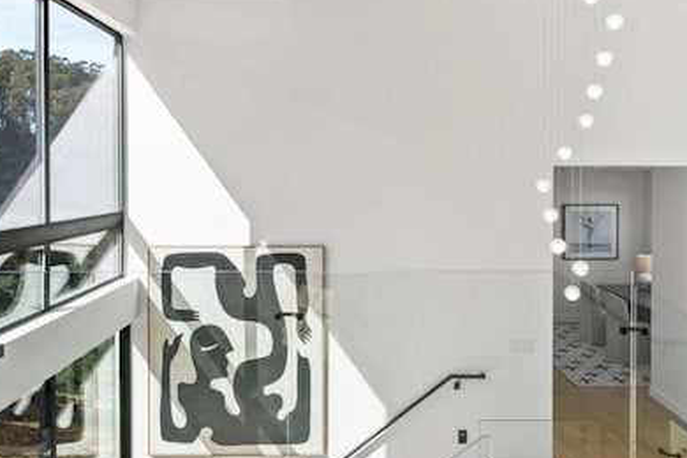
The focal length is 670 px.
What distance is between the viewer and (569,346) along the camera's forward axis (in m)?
3.47

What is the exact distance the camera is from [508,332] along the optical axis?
348cm

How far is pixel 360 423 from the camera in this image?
333 centimetres

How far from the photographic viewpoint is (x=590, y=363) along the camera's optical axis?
11.1 feet

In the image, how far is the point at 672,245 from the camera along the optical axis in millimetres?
6220

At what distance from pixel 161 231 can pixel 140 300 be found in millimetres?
1775

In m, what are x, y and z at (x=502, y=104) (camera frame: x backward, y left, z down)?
(-4.91, -1.18, -0.92)

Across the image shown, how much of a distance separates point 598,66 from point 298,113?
224 centimetres

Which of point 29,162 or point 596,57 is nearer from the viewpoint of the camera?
point 29,162

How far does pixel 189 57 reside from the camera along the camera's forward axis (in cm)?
495

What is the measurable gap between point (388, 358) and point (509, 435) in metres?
0.70

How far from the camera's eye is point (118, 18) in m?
4.49

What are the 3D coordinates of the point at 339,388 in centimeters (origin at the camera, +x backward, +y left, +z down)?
(-322, 2, 74)

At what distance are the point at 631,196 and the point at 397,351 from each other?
5.99 metres

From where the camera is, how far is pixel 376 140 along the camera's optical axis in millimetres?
4964

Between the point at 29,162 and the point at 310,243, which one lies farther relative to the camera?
the point at 310,243

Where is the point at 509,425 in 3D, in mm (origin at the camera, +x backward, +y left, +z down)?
(-3340, -817, 956)

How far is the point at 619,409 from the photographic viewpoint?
10.8 feet

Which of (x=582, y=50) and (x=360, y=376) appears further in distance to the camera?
(x=582, y=50)

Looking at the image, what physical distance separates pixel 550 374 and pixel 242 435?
1.55 metres

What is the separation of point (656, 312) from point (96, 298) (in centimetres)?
273
